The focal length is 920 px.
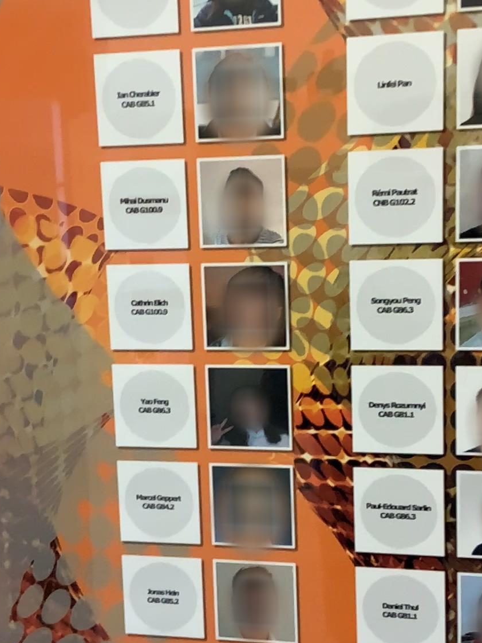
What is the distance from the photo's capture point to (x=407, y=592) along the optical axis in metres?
0.78

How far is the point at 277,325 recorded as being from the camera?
2.54ft

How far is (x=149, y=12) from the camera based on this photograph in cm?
76

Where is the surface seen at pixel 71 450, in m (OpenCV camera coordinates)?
(-0.15, 0.12, 0.83)

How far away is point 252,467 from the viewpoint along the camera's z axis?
2.61 ft

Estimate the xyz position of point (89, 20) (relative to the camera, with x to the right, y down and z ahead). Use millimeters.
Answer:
(-127, -252, 768)

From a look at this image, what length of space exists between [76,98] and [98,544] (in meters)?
0.40

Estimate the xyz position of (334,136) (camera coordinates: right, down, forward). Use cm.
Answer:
(8, -15, 74)

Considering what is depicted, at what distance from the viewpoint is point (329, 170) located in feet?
2.45

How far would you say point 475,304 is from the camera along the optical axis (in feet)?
2.42

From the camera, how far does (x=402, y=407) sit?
76 cm

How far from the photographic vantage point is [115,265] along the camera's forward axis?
795 mm

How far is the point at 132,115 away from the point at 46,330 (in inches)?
8.0

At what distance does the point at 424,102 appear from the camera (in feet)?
2.38

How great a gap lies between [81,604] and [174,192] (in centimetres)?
39

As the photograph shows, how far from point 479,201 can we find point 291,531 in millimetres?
323
